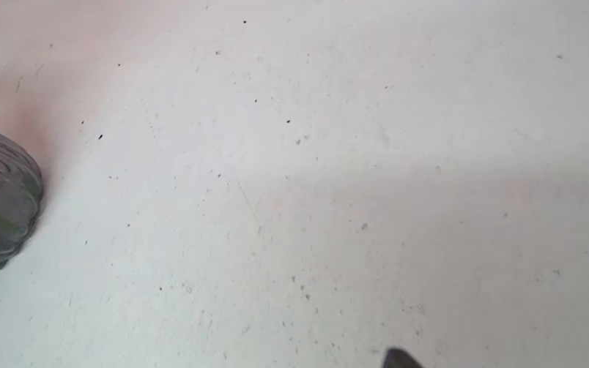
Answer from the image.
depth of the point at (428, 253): 0.253 m
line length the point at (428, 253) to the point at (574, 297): 0.052 m
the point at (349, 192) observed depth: 0.279 m
